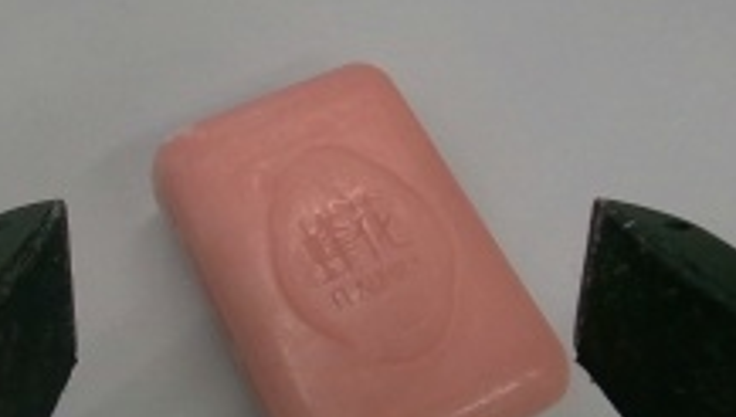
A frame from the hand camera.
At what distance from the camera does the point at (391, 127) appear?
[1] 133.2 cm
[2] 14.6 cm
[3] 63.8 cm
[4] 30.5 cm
[2]
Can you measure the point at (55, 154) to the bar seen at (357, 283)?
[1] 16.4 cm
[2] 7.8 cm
[2]
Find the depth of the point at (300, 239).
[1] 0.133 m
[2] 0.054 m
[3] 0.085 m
[1]
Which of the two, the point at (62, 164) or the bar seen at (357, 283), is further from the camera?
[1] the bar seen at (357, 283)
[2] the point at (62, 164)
[2]
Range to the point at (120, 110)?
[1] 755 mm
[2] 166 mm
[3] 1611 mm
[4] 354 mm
[2]
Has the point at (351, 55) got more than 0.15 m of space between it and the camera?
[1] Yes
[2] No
[1]
